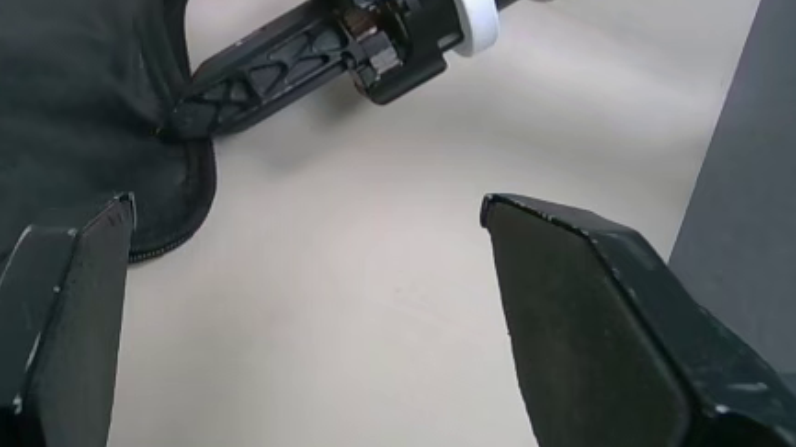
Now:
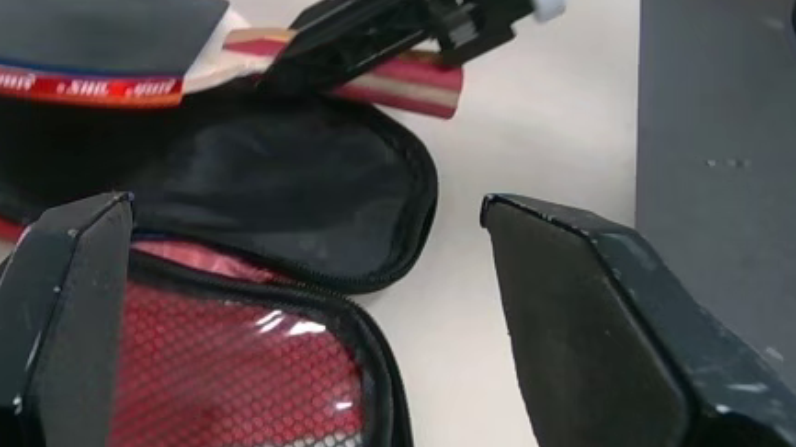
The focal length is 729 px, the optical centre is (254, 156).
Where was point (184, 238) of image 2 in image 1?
hidden
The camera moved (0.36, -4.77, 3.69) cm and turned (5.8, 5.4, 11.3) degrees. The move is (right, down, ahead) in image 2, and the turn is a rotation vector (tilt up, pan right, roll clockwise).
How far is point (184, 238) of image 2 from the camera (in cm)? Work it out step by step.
Match in image 1: hidden, so can't triangulate
Depth by eye: about 26.9 cm
